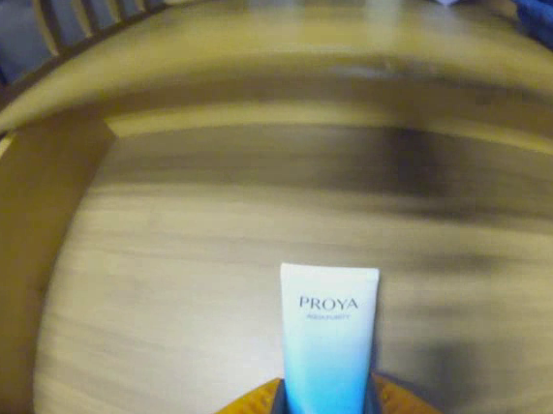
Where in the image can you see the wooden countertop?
[301, 48]

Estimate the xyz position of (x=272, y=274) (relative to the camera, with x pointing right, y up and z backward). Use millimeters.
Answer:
(-3, -43, -176)

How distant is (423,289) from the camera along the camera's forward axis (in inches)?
6.20

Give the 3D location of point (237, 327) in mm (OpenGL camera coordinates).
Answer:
(-23, -74, -161)

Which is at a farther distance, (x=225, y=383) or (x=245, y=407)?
(x=225, y=383)

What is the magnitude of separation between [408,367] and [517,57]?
0.174 meters

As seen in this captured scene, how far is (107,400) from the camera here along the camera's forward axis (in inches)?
5.39

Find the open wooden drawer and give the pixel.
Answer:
(1,290)

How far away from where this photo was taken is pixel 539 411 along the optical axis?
96mm

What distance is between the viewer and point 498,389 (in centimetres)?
11.4

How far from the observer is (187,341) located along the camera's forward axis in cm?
15.8

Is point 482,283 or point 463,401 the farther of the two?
point 482,283

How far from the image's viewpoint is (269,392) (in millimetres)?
112

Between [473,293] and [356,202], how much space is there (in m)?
0.097

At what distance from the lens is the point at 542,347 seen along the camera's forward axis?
0.399ft

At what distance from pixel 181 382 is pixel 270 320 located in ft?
0.216

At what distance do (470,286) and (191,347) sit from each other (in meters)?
0.167

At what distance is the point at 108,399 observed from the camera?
137 millimetres

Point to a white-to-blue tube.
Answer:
(328, 358)

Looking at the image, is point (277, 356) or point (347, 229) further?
point (347, 229)
